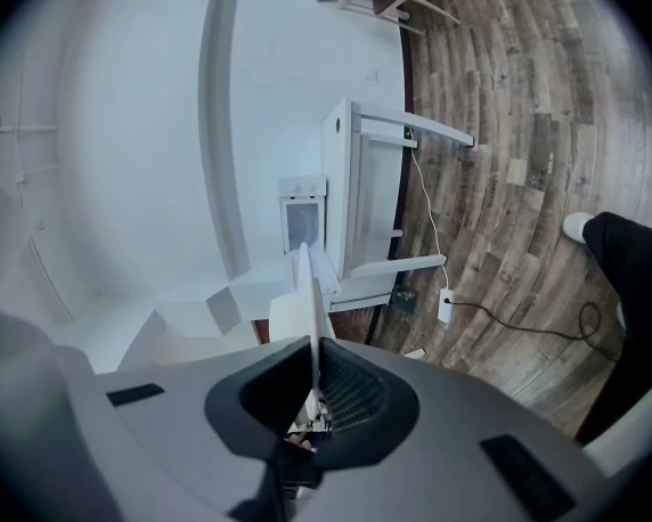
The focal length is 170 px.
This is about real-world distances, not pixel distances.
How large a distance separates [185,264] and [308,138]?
1.28m

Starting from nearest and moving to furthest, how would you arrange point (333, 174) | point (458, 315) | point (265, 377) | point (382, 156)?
point (265, 377)
point (333, 174)
point (458, 315)
point (382, 156)

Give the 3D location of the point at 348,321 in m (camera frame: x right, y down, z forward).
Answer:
(0.248, 0.684, 1.876)

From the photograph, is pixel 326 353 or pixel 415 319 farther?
pixel 415 319

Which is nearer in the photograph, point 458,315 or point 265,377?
point 265,377

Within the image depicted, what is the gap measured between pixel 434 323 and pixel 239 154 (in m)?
1.83

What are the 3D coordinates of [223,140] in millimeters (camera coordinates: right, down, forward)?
(-673, -785, 881)

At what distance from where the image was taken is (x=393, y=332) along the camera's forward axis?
1693 millimetres

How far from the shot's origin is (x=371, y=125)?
1.01 metres

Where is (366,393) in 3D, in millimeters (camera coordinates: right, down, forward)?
(18, 61, 67)

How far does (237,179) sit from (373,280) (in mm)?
1313

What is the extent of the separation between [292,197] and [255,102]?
2.429ft

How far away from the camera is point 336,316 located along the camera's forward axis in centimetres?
178.6

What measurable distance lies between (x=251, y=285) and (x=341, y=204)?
936 millimetres

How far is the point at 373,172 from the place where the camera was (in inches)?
46.80

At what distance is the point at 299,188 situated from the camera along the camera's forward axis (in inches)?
32.03

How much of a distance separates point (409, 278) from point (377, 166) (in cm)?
95.8

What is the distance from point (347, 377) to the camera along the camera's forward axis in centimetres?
8.1

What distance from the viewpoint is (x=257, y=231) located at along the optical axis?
1242 millimetres

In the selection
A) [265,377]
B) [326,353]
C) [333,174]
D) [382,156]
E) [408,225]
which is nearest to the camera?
[265,377]

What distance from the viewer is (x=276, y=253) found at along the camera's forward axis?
4.477 feet

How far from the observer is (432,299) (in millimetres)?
1163

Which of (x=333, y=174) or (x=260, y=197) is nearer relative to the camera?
(x=333, y=174)
